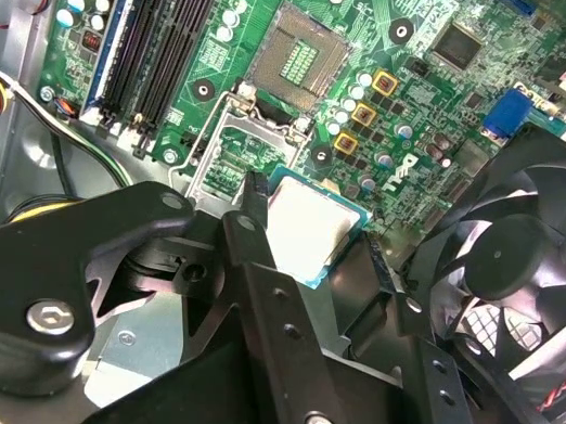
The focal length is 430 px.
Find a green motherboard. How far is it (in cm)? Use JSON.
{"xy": [404, 81], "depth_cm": 22.7}
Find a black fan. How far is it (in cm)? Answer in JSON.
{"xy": [537, 255], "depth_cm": 15.4}
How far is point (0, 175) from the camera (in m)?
0.27
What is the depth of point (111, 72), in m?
0.21
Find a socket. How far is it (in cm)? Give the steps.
Location: (303, 60)
Endpoints: (265, 39), (334, 81)
Span in the image = sqrt((334 - 265)^2 + (81 - 39)^2) = 81 px
Real span: about 4.1 cm
Distance = focal length * real span / span in the image = 430 * 4.1 / 81 = 21.8 cm
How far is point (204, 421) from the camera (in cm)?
6.4
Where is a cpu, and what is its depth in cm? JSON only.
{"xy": [310, 229], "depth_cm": 15.0}
